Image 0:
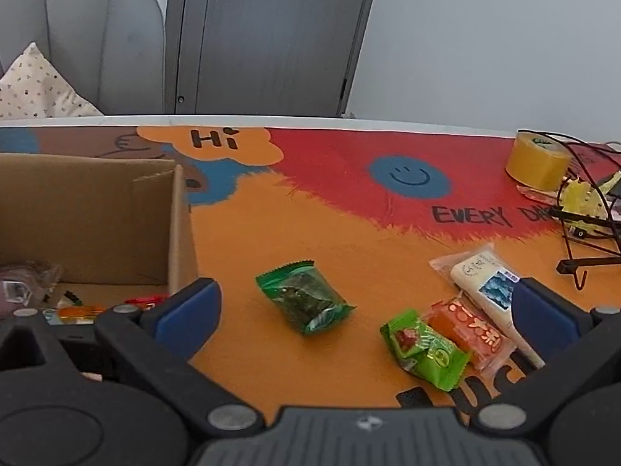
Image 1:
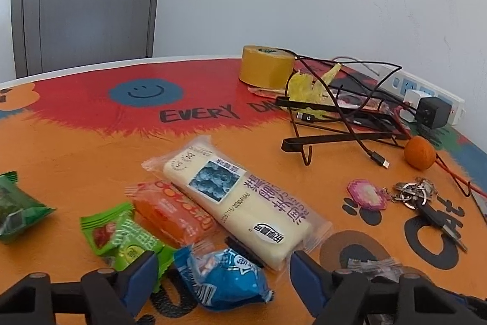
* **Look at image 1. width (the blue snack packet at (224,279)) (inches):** 1.8
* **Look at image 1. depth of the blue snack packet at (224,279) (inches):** 6.0
